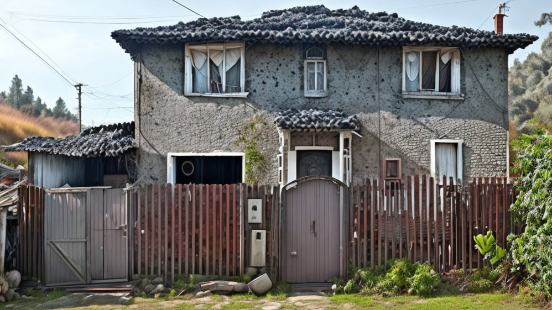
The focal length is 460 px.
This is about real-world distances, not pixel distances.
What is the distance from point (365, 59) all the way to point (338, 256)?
21.7 ft

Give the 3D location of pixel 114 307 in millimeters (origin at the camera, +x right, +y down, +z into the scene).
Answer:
(-2601, 2462, 7467)

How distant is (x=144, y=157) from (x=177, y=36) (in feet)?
11.3

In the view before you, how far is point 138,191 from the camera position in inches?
340

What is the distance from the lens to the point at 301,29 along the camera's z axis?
43.7 feet

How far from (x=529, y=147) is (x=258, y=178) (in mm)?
6898

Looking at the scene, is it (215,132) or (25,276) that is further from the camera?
(215,132)

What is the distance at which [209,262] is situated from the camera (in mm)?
8602

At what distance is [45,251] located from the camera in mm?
8524

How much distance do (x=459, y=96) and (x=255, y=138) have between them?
5.92m

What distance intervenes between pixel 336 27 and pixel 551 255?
882 cm

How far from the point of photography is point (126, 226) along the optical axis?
28.0 ft

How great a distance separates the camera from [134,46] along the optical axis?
12.9 metres

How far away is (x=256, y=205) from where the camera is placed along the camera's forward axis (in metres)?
8.55

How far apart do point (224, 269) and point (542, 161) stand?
5.76m

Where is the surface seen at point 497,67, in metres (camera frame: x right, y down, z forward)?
(6.36, -2.51, 13.31)

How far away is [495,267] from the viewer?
330 inches

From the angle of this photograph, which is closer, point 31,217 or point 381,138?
point 31,217

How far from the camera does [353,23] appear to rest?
13.7 meters

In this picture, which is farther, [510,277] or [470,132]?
[470,132]

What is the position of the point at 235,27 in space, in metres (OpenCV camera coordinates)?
(-1.13, -3.58, 13.03)
